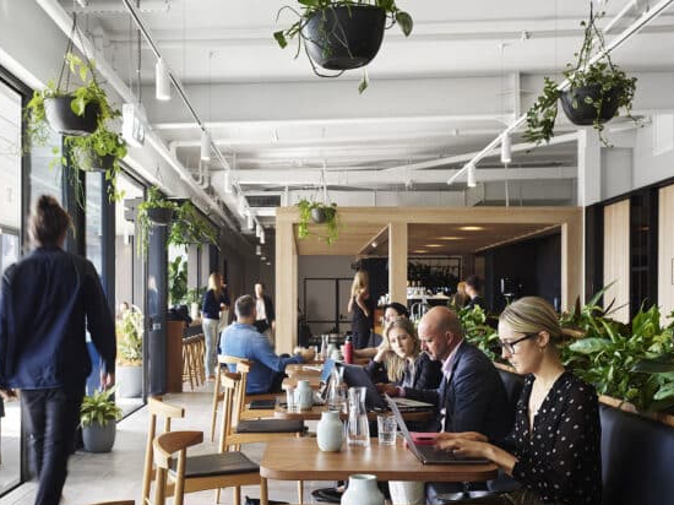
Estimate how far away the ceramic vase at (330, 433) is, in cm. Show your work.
Endpoints: (330, 410), (330, 452)
True span: about 16.1 cm
Span in pixels = 452 - 410 = 42 px
Focal length: about 790 px
Distance from the camera = focal length * true span / span in pixels = 790 * 16.1 / 42 = 302.8 cm
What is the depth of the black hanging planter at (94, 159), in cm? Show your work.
Endpoints: (73, 157), (115, 161)
True span: about 29.6 cm
Span in pixels = sqrt((115 - 73)^2 + (161 - 157)^2) = 42 px
Distance from the camera = focal length * true span / span in pixels = 790 * 29.6 / 42 = 556.8 cm
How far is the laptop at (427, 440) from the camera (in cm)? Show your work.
Endpoints: (385, 398), (483, 463)
True span: about 42.7 cm
Span in pixels = sqrt((483 - 385)^2 + (463 - 398)^2) = 118 px
Distance from the camera = focal length * true span / span in pixels = 790 * 42.7 / 118 = 285.9 cm
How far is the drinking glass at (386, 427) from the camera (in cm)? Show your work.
Endpoints: (386, 415), (387, 445)
True span: about 12.1 cm
Span in pixels = sqrt((387 - 386)^2 + (445 - 415)^2) = 30 px
Distance from the camera = focal length * true span / span in pixels = 790 * 12.1 / 30 = 318.6 cm
